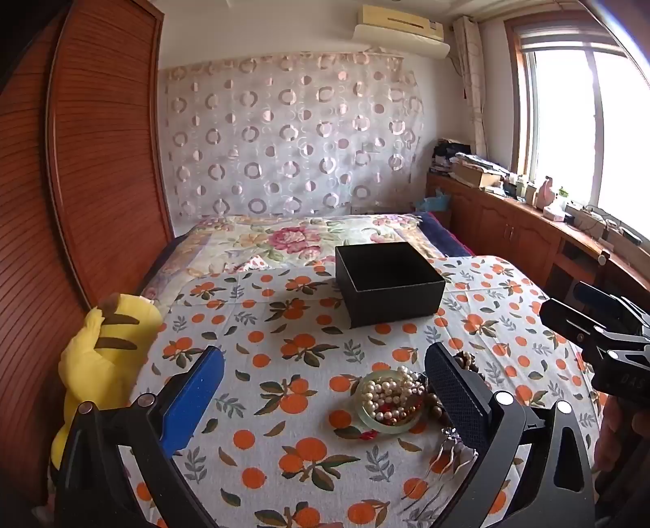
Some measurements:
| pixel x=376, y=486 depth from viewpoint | 15 cm |
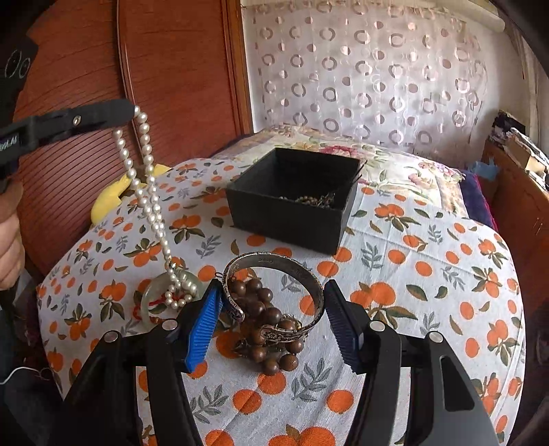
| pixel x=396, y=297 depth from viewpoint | 16 cm |
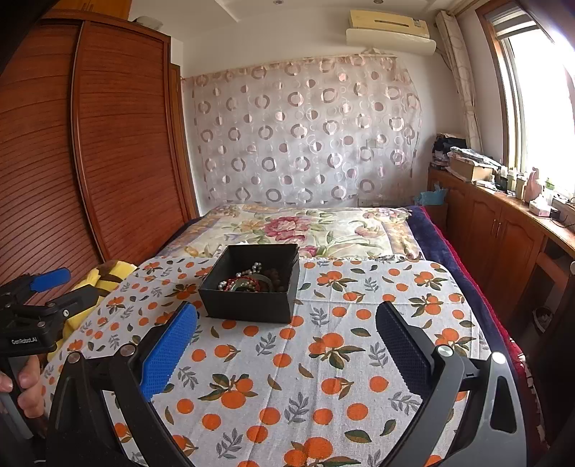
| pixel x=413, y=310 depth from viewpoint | 27 cm |
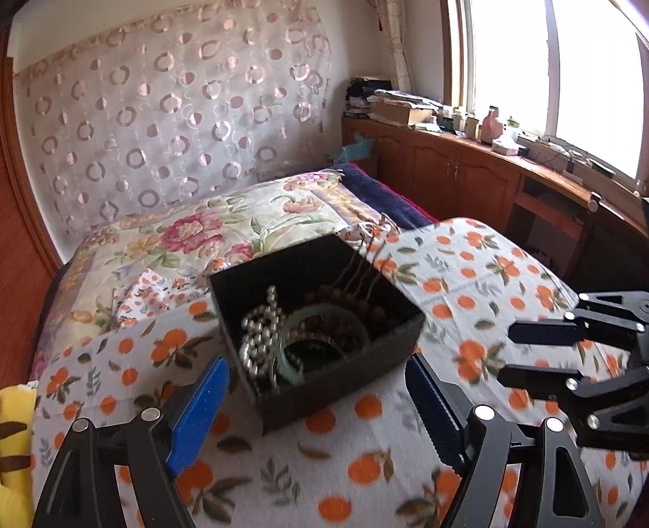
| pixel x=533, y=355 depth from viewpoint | 20 cm |
